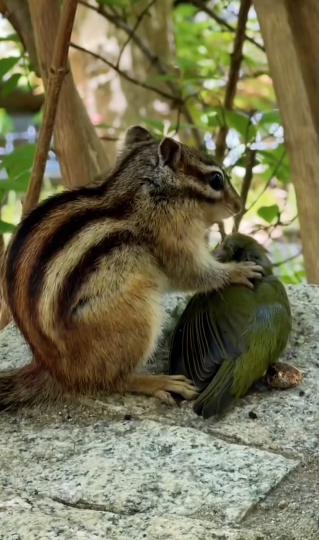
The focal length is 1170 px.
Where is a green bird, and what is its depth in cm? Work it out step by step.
Pixel: (232, 331)
Endpoints: (199, 414), (262, 247)
Span in pixels = √((262 - 199)² + (414 - 247)²) = 178 px
True span ≈ 9.0 cm
Distance = focal length · true span / span in pixels = 1170 · 9.0 / 178 = 59.2 cm
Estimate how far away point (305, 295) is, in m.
0.683
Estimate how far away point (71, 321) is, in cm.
57.1
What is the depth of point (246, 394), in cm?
58.2
